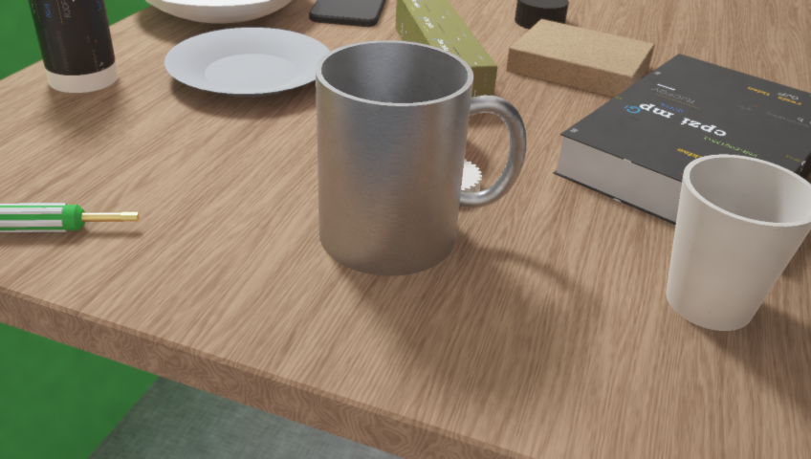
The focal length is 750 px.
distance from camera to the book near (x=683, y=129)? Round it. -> roughly 0.54 meters
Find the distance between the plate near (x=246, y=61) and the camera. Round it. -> roughly 0.67 meters
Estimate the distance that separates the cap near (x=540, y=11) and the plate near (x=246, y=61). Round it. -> roughly 0.30 meters
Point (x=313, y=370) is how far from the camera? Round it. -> roughly 0.38 meters
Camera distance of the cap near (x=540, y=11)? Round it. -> roughly 0.76 meters
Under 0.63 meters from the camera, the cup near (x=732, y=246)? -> yes
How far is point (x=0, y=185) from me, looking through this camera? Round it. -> roughly 0.50 meters
